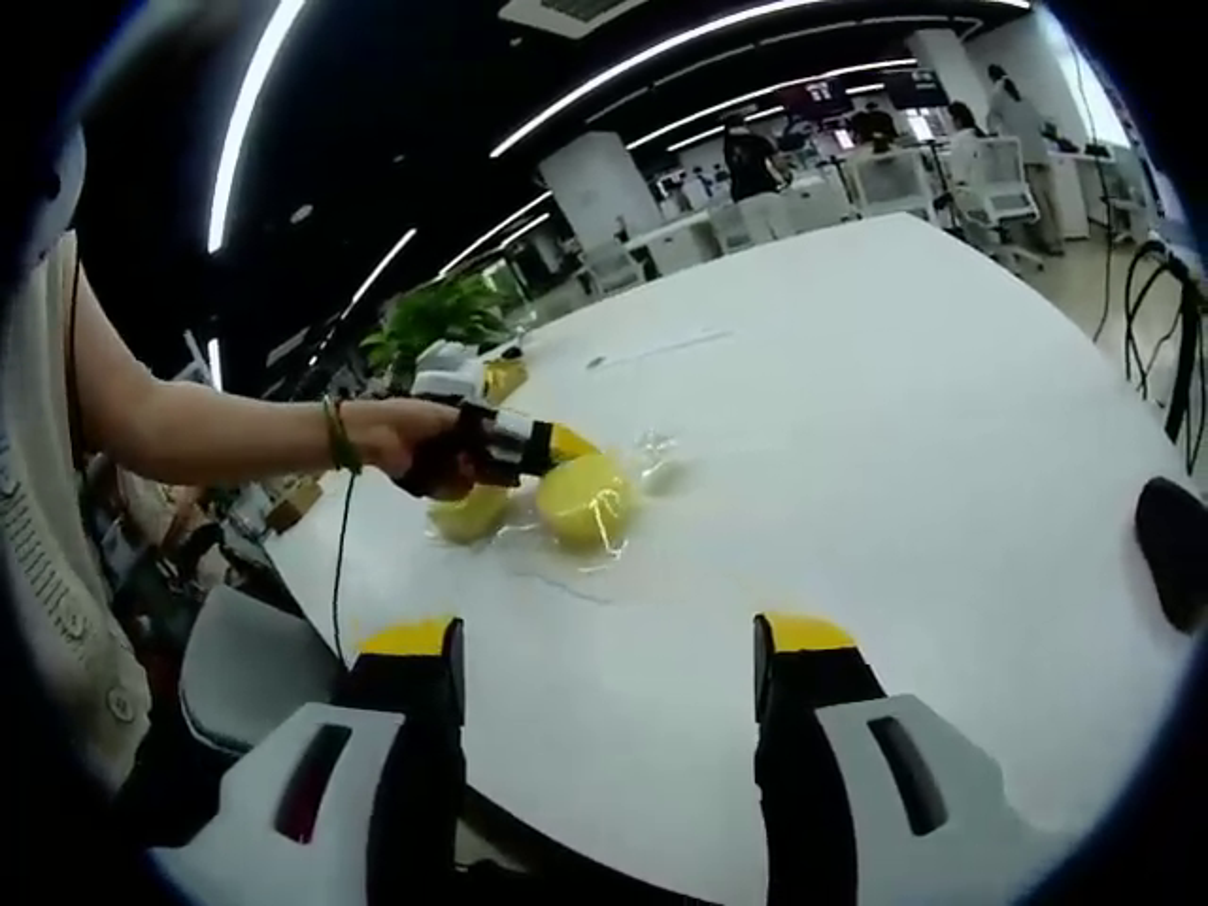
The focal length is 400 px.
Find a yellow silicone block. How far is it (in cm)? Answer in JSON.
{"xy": [586, 499], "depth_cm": 30.1}
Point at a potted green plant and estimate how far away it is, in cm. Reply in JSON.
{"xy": [455, 310], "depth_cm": 88.9}
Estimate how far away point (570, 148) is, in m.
4.22
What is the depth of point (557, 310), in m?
5.04
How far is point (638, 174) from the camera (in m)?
4.49
